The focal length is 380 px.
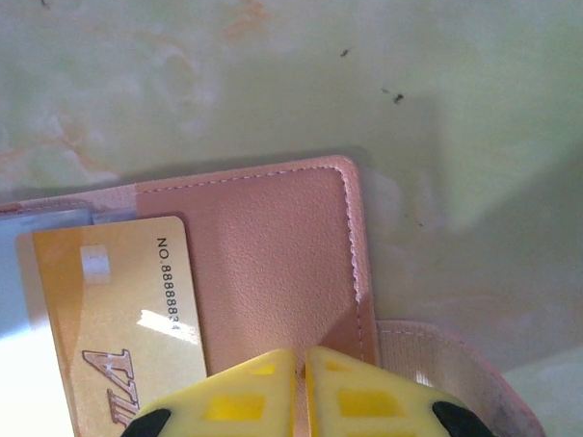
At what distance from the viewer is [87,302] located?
11.0 cm

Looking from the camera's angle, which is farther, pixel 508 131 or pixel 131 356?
pixel 131 356

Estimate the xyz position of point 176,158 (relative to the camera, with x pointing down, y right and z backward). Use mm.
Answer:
(-17, -32, -104)

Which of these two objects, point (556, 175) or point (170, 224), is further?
point (170, 224)

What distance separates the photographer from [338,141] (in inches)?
3.63

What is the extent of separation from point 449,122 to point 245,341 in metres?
0.075

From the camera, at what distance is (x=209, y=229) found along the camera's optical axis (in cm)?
10.1

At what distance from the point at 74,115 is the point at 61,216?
0.030 meters

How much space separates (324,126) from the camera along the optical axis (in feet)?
0.304

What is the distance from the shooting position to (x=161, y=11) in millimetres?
101

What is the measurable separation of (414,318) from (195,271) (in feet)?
0.192

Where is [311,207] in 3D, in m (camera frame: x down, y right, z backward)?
(-0.003, 0.005, -0.095)

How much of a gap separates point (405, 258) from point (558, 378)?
43 millimetres

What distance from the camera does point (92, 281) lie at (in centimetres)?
10.9

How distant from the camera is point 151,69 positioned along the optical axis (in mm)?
103

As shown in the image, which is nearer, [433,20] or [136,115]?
[433,20]

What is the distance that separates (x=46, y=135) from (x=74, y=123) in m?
0.011

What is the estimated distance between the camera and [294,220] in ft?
0.314

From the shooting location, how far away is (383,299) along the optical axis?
0.093m

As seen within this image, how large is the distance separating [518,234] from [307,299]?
0.052 metres

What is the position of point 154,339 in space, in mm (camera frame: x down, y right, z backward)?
(34, -39, -106)
